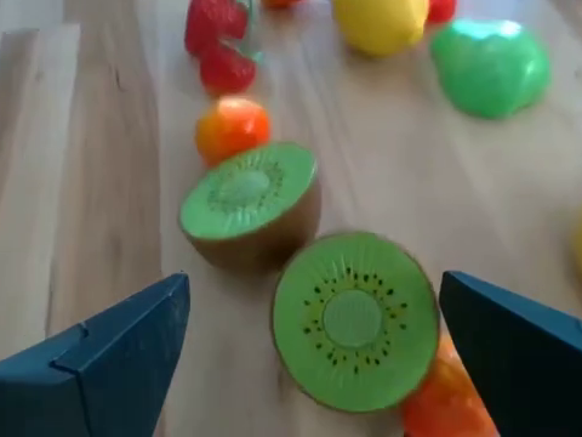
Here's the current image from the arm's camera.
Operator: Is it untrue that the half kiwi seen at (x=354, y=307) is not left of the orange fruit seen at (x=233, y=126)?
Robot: No.
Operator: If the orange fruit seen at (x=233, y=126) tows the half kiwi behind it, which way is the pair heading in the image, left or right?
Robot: Left.
